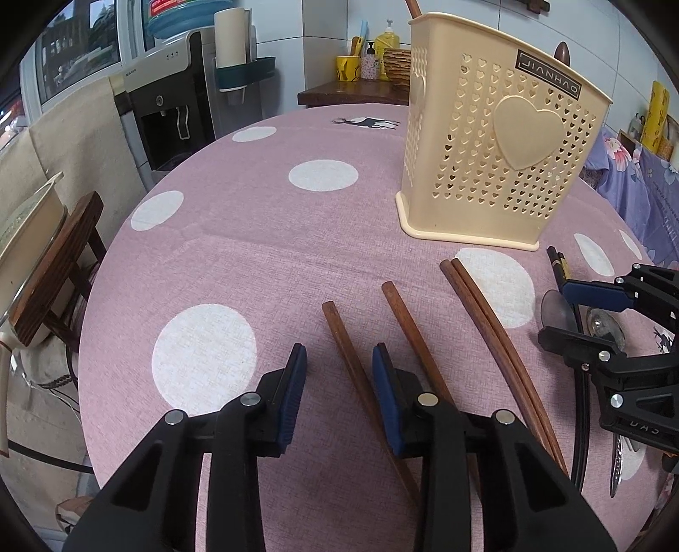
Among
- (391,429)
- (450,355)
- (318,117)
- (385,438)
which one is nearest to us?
(391,429)

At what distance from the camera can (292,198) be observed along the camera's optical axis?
0.216 m

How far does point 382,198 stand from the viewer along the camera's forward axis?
8.47 inches

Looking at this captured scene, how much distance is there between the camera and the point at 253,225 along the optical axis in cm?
19.3

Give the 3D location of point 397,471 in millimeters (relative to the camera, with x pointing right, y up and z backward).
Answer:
(25, -83, -92)

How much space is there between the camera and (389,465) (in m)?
0.095

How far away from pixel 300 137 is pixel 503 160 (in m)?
0.272

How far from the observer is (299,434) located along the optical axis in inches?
4.09

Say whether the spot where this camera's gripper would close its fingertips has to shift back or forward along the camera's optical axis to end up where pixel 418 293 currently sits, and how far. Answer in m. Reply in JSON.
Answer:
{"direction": "forward", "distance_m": 0.023}

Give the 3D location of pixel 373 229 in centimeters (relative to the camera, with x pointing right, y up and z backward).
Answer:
(2.5, 4.1, -18.9)

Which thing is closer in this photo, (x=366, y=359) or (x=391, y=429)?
(x=391, y=429)

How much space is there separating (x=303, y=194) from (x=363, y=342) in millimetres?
146

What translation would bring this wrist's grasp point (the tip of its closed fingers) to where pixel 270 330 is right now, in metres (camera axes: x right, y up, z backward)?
(-0.038, 0.010, -0.007)

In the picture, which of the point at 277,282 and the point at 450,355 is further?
the point at 277,282

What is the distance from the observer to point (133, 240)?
0.189 metres

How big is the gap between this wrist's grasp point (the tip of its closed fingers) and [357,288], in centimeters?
4.2

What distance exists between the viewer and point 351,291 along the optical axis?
0.154 metres

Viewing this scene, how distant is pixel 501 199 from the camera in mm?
149

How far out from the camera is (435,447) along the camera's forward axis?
55 millimetres

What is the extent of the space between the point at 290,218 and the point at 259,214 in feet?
0.095

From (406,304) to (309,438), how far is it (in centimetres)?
9.1

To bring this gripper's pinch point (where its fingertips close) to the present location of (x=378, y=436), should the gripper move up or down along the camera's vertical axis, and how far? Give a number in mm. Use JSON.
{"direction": "down", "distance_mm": 34}

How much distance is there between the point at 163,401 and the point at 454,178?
0.217 metres

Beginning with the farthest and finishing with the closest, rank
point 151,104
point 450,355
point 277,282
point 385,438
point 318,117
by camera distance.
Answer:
1. point 151,104
2. point 318,117
3. point 277,282
4. point 450,355
5. point 385,438

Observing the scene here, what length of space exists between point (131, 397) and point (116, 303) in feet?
0.268

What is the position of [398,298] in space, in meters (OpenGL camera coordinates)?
(0.033, -0.008, -0.147)

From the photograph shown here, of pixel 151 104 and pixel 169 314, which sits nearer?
pixel 169 314
